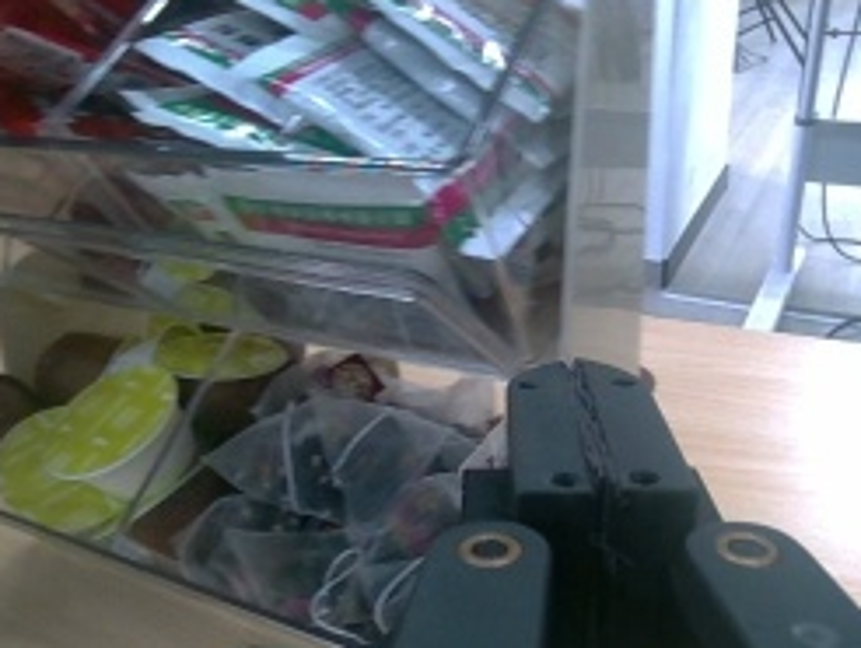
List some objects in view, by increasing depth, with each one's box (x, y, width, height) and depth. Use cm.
1. mesh tea bag: [178, 494, 168, 126]; 26.2 cm
2. mesh tea bag: [206, 403, 137, 119]; 29.0 cm

